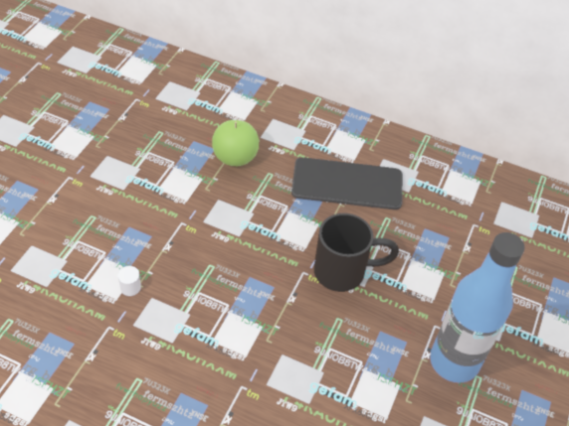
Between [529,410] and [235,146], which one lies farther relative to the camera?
[235,146]

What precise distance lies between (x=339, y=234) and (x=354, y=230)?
0.02m

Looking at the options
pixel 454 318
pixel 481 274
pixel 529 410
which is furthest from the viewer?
pixel 529 410

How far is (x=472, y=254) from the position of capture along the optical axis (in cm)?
103.3

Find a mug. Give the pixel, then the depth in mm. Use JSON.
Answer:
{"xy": [347, 240], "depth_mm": 1003}

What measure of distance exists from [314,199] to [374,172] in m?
0.10

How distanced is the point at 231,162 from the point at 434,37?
1.197 feet

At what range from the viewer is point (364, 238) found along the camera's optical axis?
97.5 cm

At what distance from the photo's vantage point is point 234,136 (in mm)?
1063

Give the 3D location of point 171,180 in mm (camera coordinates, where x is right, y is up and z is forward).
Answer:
(-156, 45, 1084)

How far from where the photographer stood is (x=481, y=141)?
1.27 meters

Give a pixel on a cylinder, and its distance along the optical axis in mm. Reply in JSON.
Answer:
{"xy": [129, 280], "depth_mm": 944}

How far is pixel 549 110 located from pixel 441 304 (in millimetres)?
387

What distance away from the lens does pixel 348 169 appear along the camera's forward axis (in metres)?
1.10

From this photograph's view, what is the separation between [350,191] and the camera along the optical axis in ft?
3.54

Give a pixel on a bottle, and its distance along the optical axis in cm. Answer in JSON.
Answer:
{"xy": [477, 312], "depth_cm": 80.5}

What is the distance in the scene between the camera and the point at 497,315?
80.4 cm

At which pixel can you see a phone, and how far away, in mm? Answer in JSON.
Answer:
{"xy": [347, 183], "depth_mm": 1088}

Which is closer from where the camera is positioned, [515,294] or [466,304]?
[466,304]

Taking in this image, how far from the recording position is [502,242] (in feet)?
2.48

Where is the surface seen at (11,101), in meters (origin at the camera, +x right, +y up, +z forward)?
(-0.406, 0.166, 1.163)
